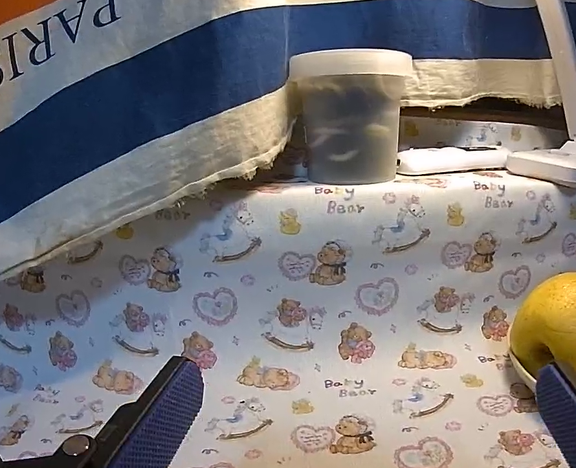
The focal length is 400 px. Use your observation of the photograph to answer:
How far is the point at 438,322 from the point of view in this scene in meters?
0.321

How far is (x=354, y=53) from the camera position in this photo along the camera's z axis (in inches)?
10.73

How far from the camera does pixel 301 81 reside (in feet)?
0.990

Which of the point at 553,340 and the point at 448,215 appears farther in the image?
the point at 448,215

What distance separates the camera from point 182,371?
0.336 feet

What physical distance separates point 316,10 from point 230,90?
0.153m

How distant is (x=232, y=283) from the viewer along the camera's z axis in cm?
30.8

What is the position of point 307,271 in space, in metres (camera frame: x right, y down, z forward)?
(0.015, 0.029, 0.308)

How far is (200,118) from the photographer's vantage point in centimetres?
25.0

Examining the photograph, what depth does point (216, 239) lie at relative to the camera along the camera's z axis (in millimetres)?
296

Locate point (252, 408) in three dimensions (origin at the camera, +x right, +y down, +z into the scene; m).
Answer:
(-0.030, 0.126, 0.269)

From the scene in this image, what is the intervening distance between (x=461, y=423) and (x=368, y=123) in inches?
9.16

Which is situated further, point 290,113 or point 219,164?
point 290,113

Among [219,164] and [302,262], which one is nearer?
[219,164]

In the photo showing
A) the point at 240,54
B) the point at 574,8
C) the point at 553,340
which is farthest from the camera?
the point at 574,8

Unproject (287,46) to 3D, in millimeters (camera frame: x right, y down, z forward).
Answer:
(-6, -147, 290)

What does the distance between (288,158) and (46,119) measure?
211mm

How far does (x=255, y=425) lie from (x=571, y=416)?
221mm

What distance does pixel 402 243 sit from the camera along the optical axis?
11.90 inches

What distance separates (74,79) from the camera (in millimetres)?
237

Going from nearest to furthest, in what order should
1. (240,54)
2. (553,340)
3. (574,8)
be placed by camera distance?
(553,340) < (240,54) < (574,8)

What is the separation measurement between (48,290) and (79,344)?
0.053 meters

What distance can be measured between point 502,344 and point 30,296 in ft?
1.401
